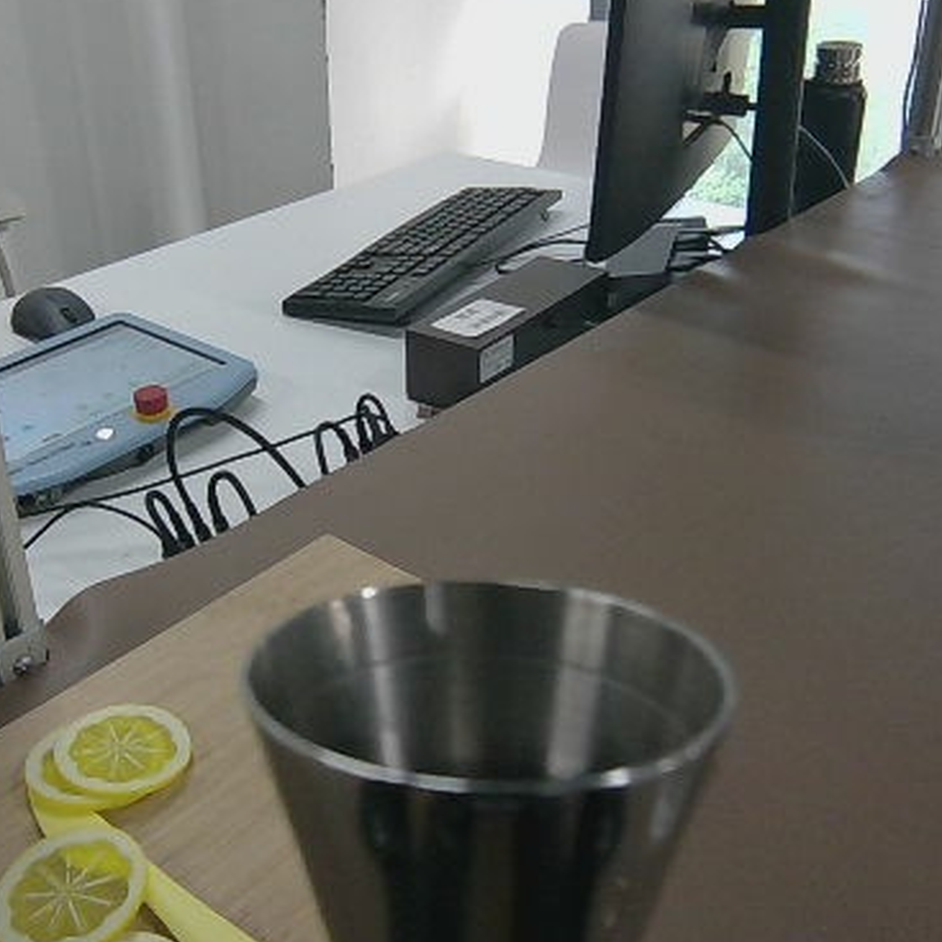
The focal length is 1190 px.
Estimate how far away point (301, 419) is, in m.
1.051
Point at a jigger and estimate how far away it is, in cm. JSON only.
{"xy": [514, 876], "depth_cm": 18.3}
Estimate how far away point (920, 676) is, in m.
0.569
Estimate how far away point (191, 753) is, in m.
0.517
